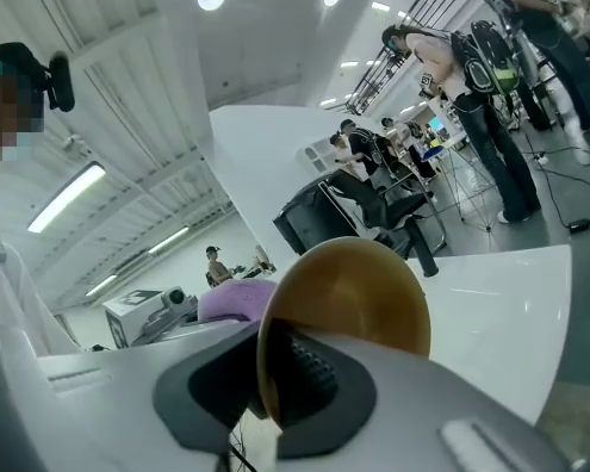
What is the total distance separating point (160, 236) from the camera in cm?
353.4

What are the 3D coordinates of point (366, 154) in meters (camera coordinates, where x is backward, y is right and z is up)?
(-2.073, 0.896, 0.991)

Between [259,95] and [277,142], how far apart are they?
4.275 m

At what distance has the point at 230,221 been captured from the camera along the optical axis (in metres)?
4.630

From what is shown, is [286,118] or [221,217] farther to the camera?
[221,217]

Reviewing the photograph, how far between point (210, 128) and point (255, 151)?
1.055m

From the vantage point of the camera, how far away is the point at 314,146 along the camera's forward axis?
9.953 feet

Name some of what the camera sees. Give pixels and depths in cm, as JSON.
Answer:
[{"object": "bowl", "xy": [359, 290], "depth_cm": 14.1}]

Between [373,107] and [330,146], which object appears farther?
[373,107]

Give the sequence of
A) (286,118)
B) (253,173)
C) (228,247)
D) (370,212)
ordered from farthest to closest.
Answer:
(228,247) > (286,118) > (253,173) > (370,212)

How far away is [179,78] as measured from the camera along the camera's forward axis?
99.2cm

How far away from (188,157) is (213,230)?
254.3cm

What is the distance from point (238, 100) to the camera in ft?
16.447

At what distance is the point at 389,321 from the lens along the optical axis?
5.56 inches

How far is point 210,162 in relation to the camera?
1943 mm

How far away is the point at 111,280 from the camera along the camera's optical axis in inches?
138.38

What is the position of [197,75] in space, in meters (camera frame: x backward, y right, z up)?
(-1.081, -0.785, 1.375)

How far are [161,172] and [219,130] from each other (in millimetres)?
1263
